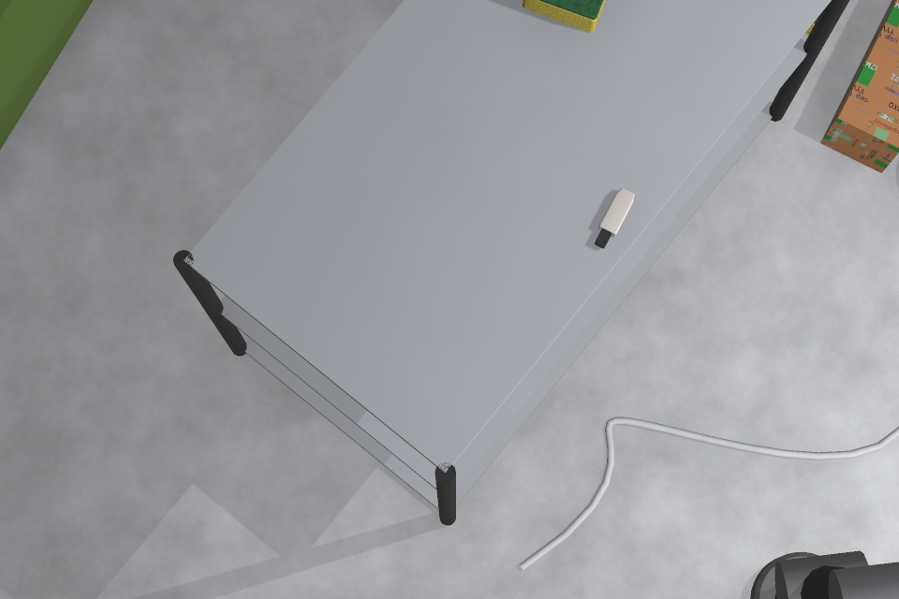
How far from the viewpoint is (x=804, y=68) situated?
1.867 meters

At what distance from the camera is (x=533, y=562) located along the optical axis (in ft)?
6.452

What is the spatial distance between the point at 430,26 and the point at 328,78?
0.439m

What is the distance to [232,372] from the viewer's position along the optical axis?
2002mm

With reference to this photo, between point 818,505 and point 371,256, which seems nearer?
point 371,256

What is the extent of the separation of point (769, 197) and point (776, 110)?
3.16 inches

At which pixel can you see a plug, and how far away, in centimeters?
(614, 216), 158.5 centimeters

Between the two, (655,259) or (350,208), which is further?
(655,259)

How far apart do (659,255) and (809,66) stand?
0.246m

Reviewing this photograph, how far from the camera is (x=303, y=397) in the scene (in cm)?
198.7

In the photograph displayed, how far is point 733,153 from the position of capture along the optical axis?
6.644 ft

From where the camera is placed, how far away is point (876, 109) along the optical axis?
76.63 inches

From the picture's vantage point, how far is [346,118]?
5.281 feet

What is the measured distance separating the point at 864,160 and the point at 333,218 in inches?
24.87

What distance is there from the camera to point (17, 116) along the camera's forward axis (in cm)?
203.4

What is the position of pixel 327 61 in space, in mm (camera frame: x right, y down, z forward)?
(-114, -222, 2052)

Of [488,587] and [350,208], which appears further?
[488,587]

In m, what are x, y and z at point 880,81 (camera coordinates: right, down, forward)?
(0.381, -0.192, 1.951)
